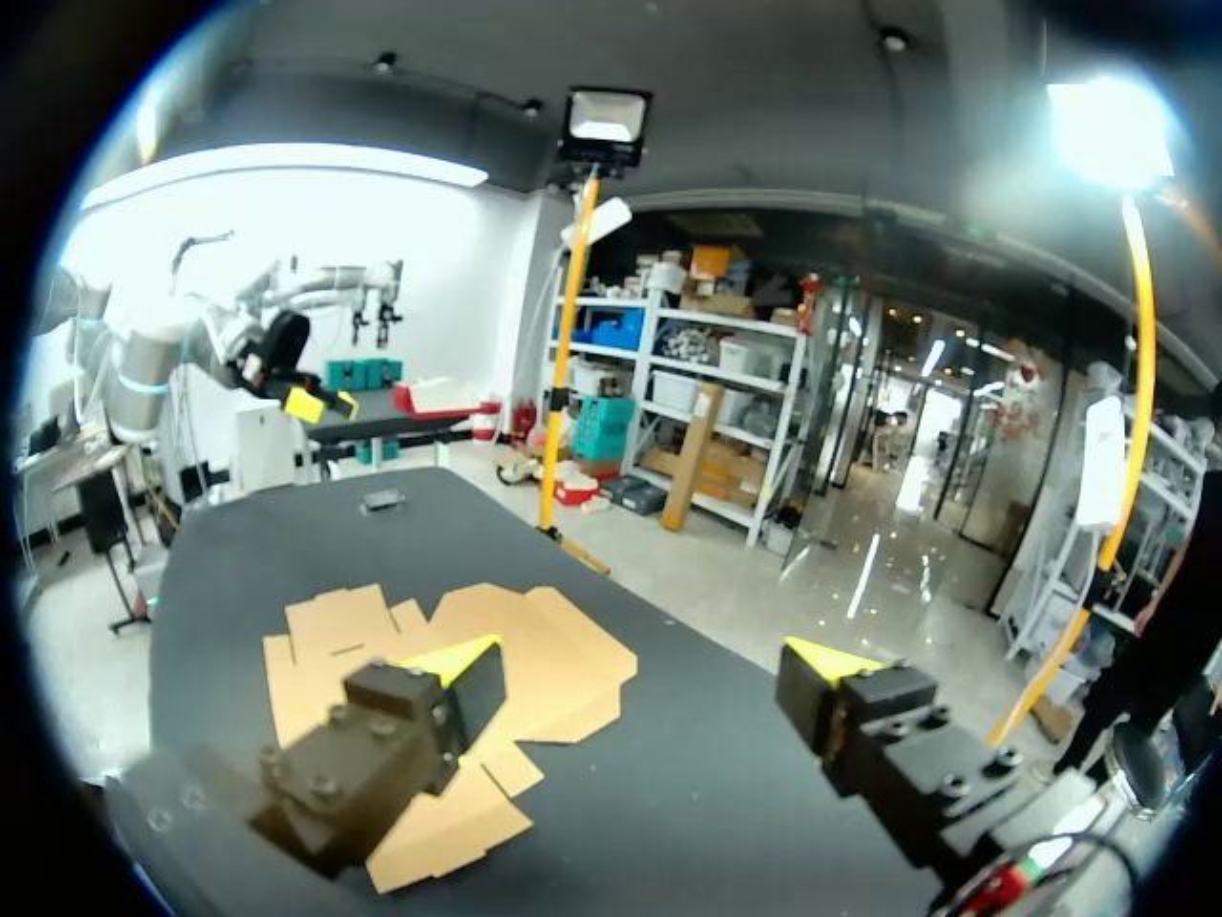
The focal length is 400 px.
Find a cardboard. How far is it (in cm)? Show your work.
Pixel: (707, 409)
Edges: (670, 527), (714, 383)
Apparent span = √((714 − 670)² + (527 − 383)²) = 151 px
Real span ≈ 97.3 cm
Distance from the camera = focal length × real span / apparent span = 400 × 97.3 / 151 = 257.7 cm
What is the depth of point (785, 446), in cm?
244.5
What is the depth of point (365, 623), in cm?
38.0
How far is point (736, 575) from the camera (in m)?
2.182
